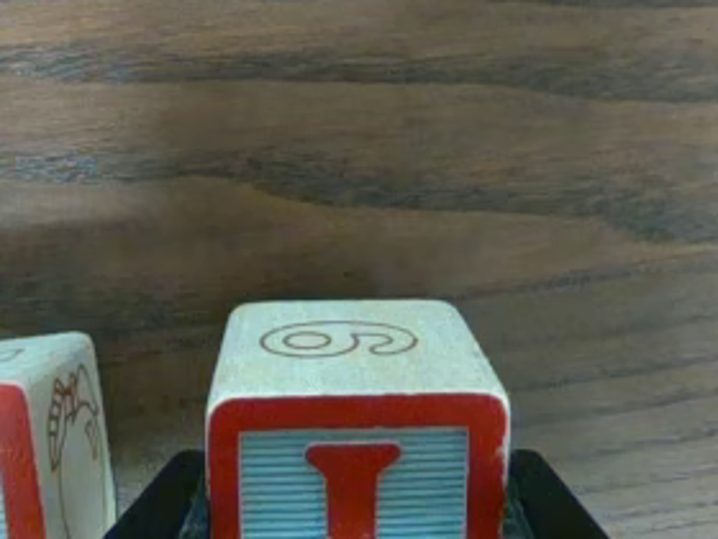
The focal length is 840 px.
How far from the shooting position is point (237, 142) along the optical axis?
0.114m

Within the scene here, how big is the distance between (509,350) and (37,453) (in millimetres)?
64

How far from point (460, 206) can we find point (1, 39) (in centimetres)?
6.7

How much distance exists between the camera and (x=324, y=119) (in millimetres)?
115

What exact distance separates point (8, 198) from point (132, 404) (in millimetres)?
33

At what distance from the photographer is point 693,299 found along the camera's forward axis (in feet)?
0.401

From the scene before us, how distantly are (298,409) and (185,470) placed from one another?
1.6cm

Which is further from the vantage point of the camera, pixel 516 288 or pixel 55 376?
pixel 516 288

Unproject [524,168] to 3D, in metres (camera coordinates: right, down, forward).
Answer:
(0.023, -0.015, 0.118)

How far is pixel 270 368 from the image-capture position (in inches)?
3.46

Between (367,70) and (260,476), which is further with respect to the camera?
(367,70)

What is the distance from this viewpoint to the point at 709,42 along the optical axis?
11.9 cm

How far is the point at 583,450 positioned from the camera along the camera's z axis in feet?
0.403

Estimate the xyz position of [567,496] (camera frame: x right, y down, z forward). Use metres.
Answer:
(0.020, 0.022, 0.084)

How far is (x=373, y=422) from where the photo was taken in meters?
0.081

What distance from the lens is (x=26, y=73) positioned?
110 mm

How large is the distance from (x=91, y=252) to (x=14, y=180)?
0.014 m

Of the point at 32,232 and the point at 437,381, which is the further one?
the point at 32,232

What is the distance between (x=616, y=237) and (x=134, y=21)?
0.074 m

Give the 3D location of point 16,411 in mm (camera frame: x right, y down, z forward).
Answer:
(-35, 14, 85)

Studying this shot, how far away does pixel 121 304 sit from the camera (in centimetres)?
11.4
